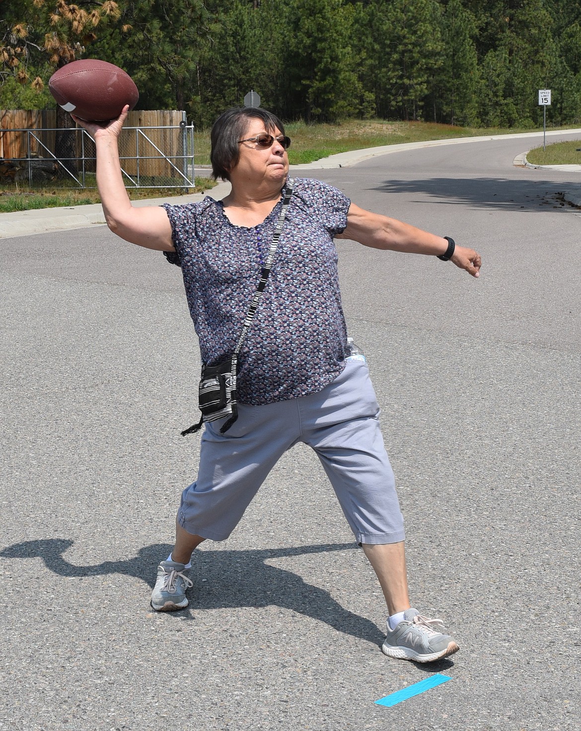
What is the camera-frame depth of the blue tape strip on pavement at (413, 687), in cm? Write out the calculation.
Opposite edges: (381, 705), (446, 675)
Actual span parallel to the image plane ≈ 21.7 cm
Span in the image = sqrt((446 - 381)^2 + (705 - 675)^2) = 72 px
Focal length ≈ 950 px
Distance from the camera = focal length * actual span / span in the image = 950 * 21.7 / 72 = 286.3 cm
